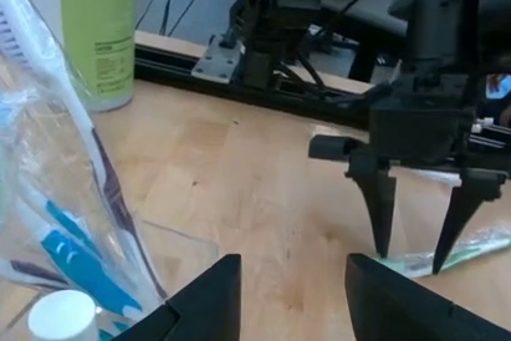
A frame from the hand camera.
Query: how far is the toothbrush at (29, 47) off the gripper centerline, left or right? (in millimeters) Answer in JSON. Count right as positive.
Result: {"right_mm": -91}
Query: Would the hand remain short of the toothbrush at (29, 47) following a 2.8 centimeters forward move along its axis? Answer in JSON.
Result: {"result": true}
